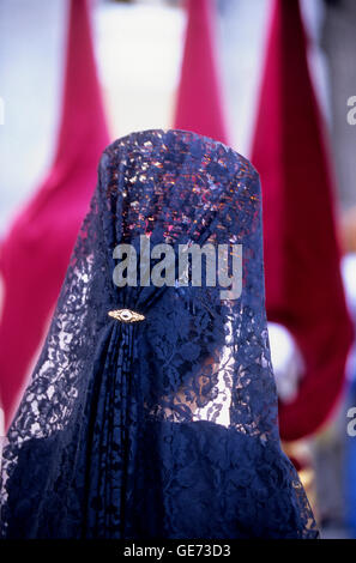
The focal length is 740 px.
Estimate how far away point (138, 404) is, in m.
1.078
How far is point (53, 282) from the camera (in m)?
1.581
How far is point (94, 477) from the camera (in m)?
1.046
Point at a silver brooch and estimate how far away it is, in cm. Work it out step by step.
Pixel: (126, 315)
Edges: (108, 313), (144, 318)
Apparent span = sqrt((144 - 108)^2 + (318 - 313)^2) = 36 px
Physical span: about 5.3 cm
Depth = focal length * physical span / apparent span = 740 * 5.3 / 36 = 108.9 cm
